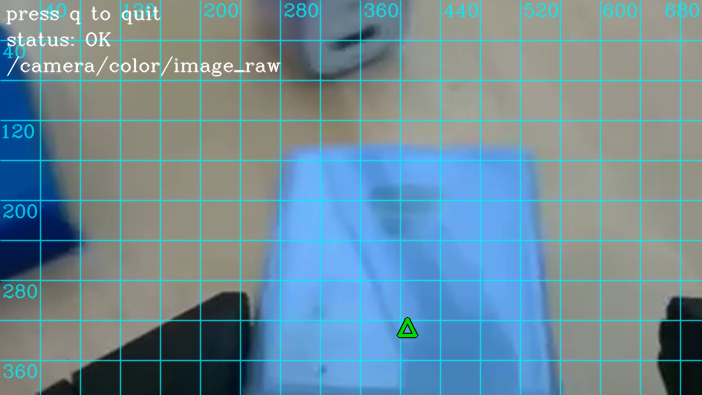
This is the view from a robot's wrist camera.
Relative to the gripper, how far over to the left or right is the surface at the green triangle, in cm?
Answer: Left by 0.7 centimeters
